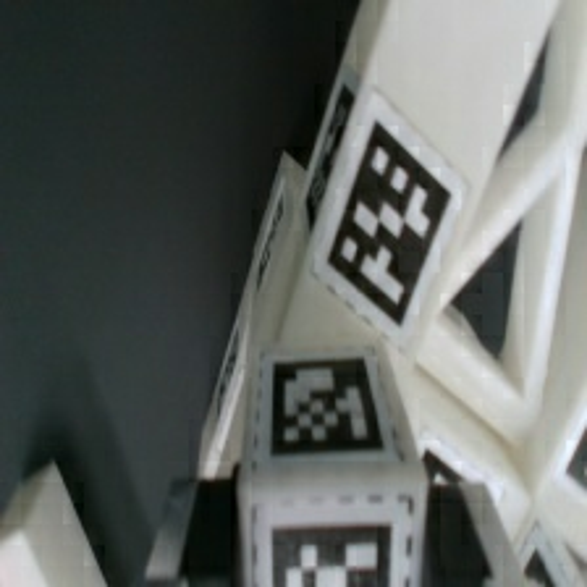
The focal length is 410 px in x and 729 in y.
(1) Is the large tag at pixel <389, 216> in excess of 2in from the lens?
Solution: Yes.
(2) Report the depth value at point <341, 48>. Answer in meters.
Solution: 0.177m.
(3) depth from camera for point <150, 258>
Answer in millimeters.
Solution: 191mm.
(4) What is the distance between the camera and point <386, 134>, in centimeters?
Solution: 9.4cm.
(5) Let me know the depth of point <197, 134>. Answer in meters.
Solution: 0.181m.
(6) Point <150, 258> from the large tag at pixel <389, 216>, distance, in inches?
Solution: 5.1in.
